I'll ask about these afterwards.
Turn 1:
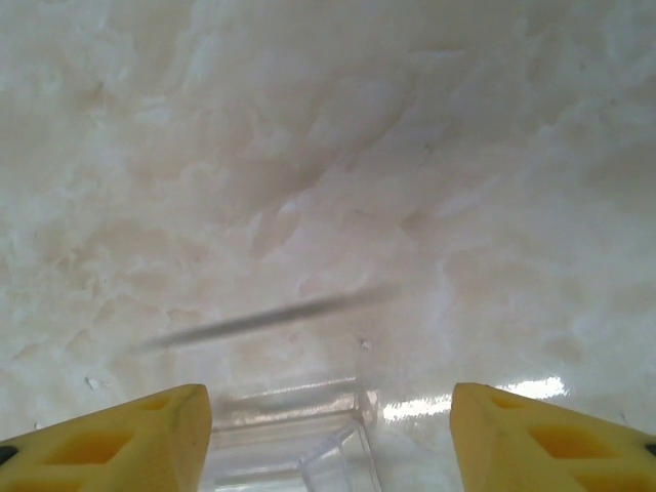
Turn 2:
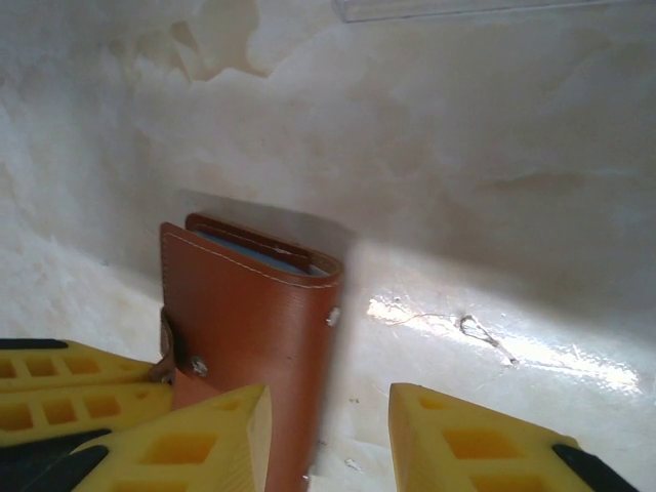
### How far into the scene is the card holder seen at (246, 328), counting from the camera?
roughly 138 mm

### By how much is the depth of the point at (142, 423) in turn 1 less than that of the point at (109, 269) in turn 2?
133 mm

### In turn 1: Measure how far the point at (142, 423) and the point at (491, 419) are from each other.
roughly 62 mm

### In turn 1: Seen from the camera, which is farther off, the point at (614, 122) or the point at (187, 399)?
the point at (614, 122)

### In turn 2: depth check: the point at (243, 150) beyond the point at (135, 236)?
no

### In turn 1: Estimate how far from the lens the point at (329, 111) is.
roughly 172 mm

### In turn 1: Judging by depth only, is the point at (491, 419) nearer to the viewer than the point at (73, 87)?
yes

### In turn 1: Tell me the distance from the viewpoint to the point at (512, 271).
roughly 163 mm

